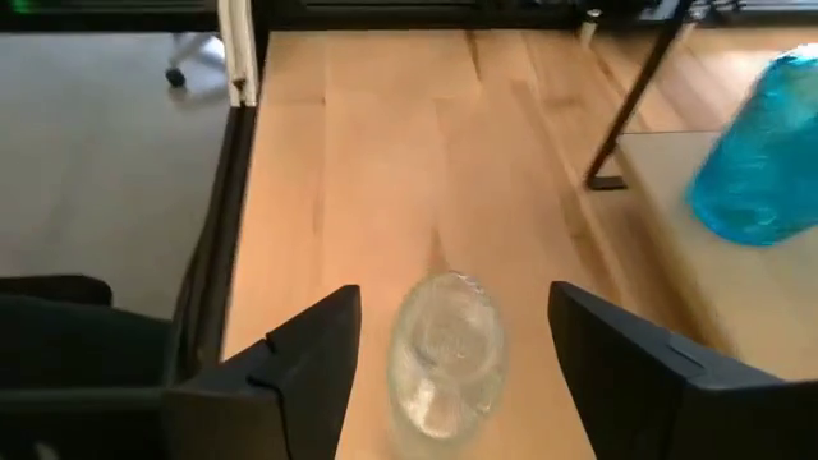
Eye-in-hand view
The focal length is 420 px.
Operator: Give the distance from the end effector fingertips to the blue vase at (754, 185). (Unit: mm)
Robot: 179 mm, roughly.
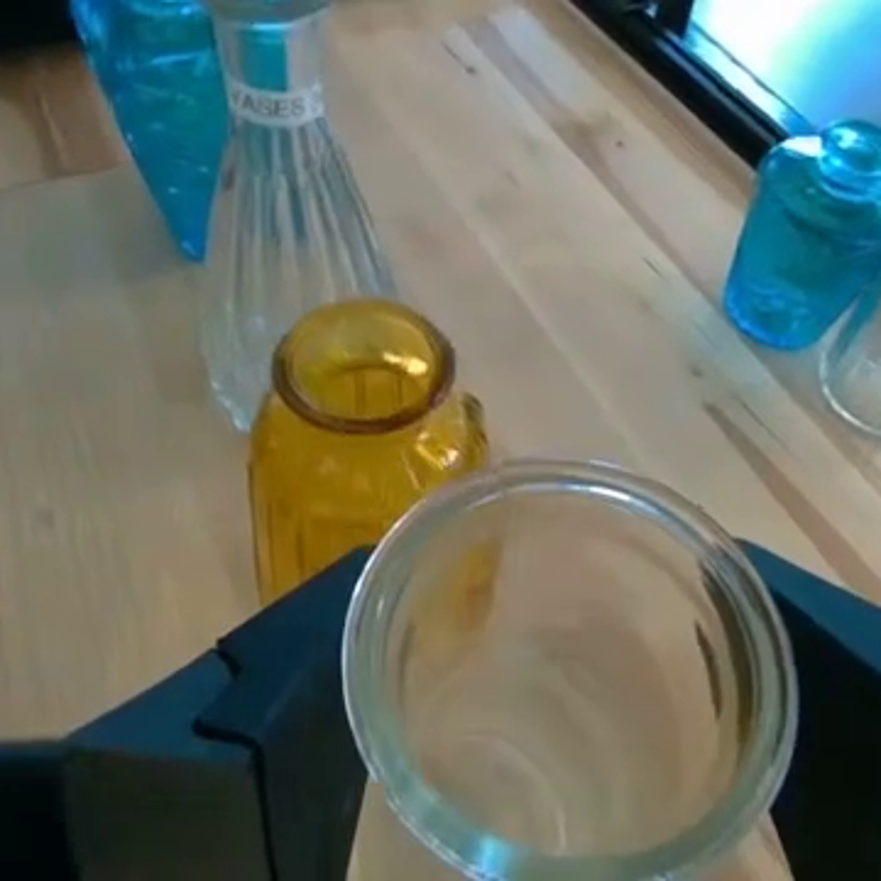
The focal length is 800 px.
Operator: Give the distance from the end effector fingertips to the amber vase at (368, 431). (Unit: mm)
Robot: 57 mm, roughly.
